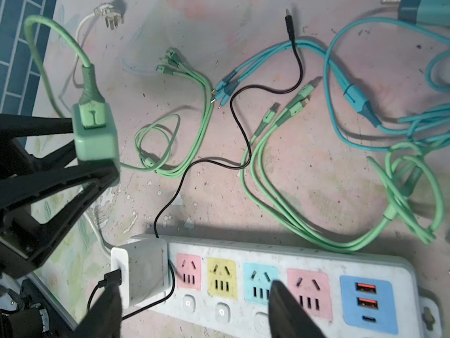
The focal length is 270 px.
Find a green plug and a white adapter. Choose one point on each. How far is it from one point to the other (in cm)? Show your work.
Green plug: at (94, 133), depth ≈ 14.6 cm
White adapter: at (145, 272), depth ≈ 28.5 cm
Offset in the image plane ≈ 13.4 cm
Depth offset = 28.5 - 14.6 = 13.9 cm
Distance = sqrt(offset in the image plane^2 + depth offset^2) = sqrt(13.4^2 + 13.9^2) = 19.3 cm
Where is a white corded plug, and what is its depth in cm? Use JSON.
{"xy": [108, 17], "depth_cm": 47.7}
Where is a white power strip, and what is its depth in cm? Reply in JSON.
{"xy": [277, 252], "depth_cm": 24.9}
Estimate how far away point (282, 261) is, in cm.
24.2
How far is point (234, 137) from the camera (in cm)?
32.0
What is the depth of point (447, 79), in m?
0.217
